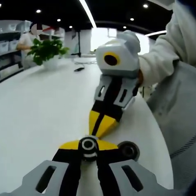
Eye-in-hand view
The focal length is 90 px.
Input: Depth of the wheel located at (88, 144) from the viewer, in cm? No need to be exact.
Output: Around 12 centimeters.
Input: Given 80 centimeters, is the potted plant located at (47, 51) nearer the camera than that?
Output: Yes.
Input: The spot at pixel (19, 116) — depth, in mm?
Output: It's about 164 millimeters away.
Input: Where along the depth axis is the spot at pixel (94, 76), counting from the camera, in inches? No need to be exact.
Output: Somewhere near 19 inches.
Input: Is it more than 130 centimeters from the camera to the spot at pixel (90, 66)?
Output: No.
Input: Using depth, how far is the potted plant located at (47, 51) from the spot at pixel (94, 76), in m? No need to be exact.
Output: Estimated: 0.43 meters.
